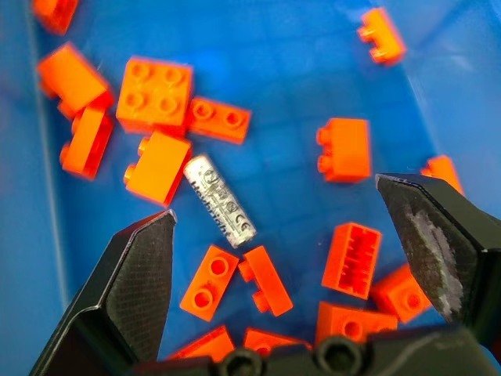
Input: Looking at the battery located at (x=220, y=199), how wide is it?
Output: Roughly 0.013 metres
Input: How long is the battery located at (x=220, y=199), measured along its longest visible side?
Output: Roughly 0.046 metres
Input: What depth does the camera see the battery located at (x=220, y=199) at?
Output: Roughly 0.142 metres
